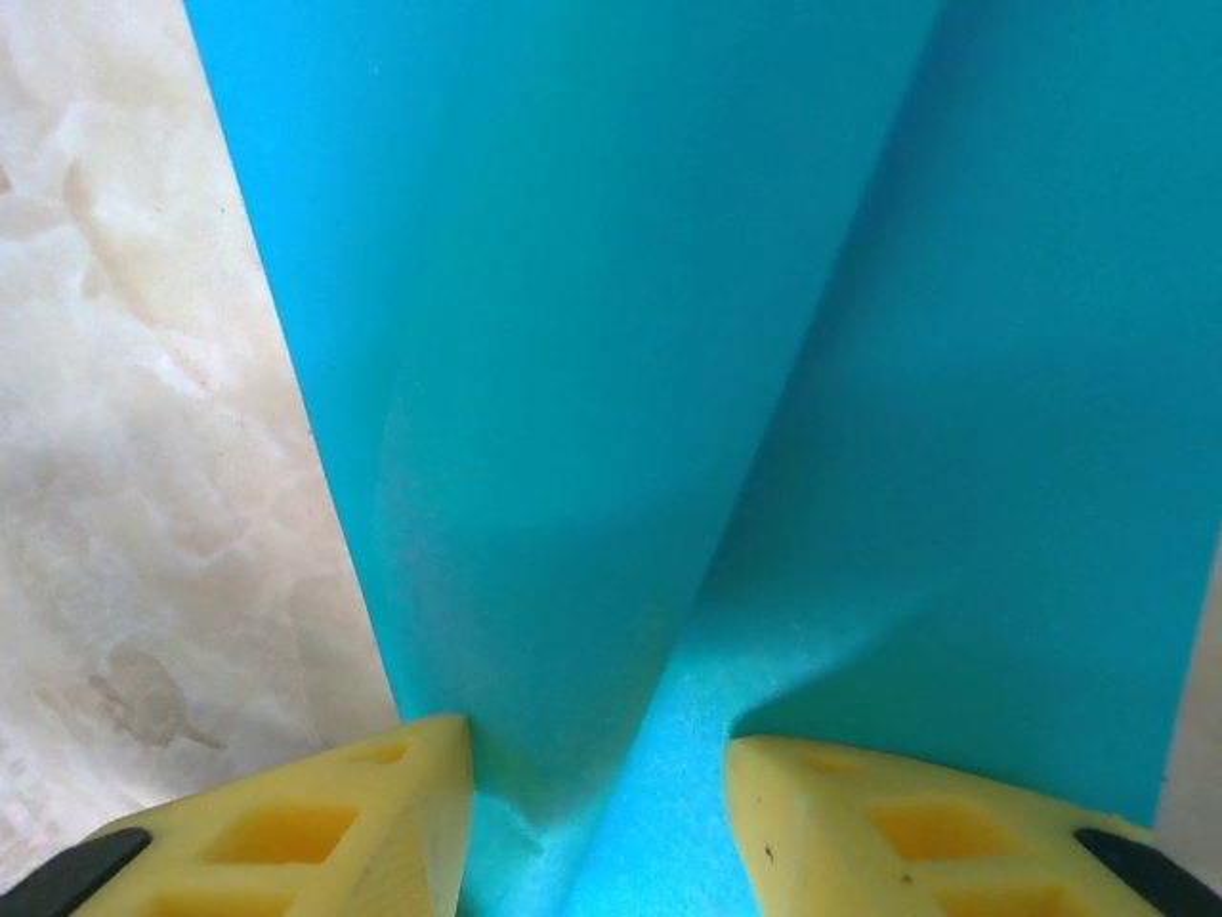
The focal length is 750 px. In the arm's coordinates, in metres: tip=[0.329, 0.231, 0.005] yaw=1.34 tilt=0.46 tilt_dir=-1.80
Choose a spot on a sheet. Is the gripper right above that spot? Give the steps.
Sheet: pixel (631, 383)
Where the gripper would land: (616, 750)
Offset right in the image ≈ 0.002 m
Offset up in the image ≈ 0.049 m
Image right, in the arm's axes = (cos(yaw), sin(yaw)) = (cos(1.34), sin(1.34)) = (0.229, 0.973)
Image up, in the arm's axes = (-sin(yaw), cos(yaw)) = (-0.973, 0.229)
Move = offset right × image right + offset up × image up = 0.002 × (0.229, 0.973) + 0.049 × (-0.973, 0.229) = (-0.047, 0.013) m
New position = tip + move = (0.329, 0.231) + (-0.047, 0.013) = (0.282, 0.244) m
Length of the move = √((-0.047)² + 0.013²) = 0.049 m
Lined up (within 0.02 m)? 0.049 ≥ 0.02, so no
